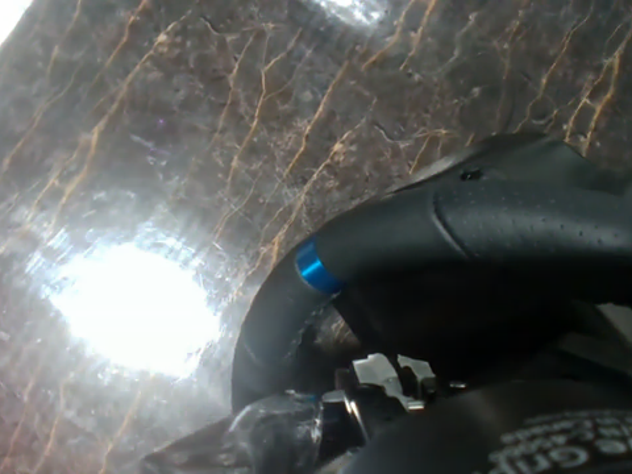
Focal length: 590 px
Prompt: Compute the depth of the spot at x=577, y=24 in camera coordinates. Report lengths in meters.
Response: The spot at x=577, y=24 sits about 0.460 m away.

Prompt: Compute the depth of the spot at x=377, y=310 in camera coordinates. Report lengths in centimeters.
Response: Somewhere near 32.6 cm.

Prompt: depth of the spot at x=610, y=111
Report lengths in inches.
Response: The depth is 18.0 in.

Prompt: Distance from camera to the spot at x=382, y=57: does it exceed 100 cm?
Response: no

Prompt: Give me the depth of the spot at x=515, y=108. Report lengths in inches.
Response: Estimated at 17.6 in.

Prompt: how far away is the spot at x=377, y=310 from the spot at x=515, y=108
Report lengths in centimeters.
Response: They're about 21.4 cm apart.

